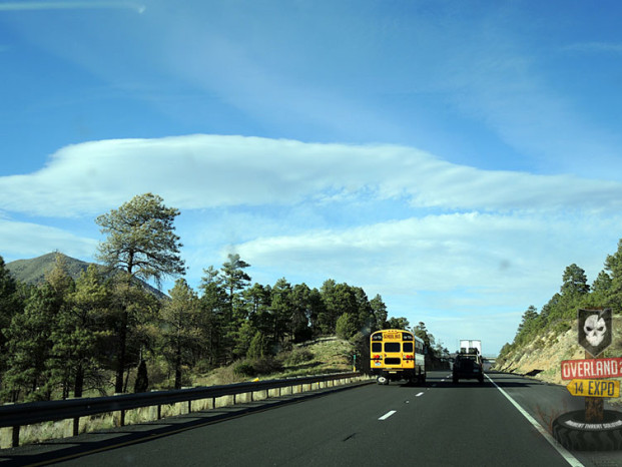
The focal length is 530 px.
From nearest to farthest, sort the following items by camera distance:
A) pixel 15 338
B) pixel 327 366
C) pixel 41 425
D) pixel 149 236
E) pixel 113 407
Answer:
pixel 113 407, pixel 41 425, pixel 149 236, pixel 15 338, pixel 327 366

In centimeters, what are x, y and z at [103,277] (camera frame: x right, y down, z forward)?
(-1473, 310, 3768)

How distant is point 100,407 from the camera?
1157cm

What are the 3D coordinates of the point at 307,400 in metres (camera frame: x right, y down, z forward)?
(-0.12, 6.68, 21.10)

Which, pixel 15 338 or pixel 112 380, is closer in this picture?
pixel 15 338

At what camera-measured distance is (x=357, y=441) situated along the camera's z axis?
9988mm

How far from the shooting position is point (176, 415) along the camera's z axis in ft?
50.5

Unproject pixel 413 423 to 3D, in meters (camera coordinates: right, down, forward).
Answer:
(2.50, 4.64, 12.83)

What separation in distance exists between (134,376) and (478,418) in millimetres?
48788

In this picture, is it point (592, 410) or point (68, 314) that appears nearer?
point (592, 410)

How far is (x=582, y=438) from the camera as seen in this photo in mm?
8158

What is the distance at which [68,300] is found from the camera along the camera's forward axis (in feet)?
142

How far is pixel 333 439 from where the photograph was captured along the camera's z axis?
33.7ft

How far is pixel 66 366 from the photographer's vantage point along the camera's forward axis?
40.7 meters

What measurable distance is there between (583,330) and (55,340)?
44105 millimetres

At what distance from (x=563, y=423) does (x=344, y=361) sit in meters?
73.6

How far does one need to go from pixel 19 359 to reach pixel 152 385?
19.0 metres

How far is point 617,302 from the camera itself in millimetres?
62603

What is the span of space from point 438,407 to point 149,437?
10.2 metres

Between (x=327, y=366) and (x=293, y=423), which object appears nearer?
(x=293, y=423)

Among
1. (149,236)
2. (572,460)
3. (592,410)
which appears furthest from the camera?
(149,236)

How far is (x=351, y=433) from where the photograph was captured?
11106mm

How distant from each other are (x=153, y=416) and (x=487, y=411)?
9796 millimetres
